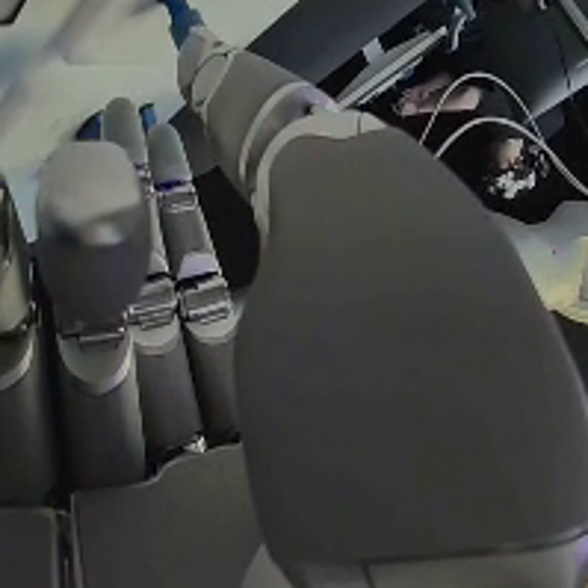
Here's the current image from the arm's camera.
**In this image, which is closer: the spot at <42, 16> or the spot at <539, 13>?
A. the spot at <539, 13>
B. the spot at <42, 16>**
B

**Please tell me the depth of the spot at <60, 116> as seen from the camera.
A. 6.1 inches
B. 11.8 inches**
A

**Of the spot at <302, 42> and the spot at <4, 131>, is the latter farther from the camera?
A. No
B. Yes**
A

